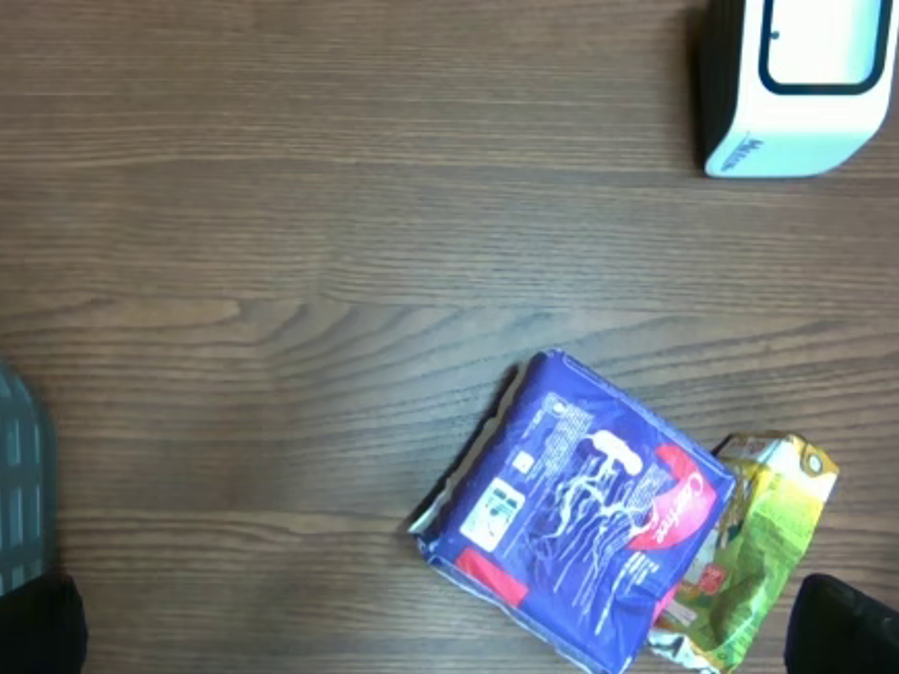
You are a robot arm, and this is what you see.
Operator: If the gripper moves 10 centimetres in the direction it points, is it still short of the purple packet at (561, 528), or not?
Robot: yes
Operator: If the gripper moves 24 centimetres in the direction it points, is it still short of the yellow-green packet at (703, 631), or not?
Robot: no
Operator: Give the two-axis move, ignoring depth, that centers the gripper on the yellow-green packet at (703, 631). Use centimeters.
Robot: right 14.3 centimetres, down 19.6 centimetres
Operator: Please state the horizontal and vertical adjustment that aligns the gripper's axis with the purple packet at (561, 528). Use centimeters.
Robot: right 6.8 centimetres, down 14.5 centimetres
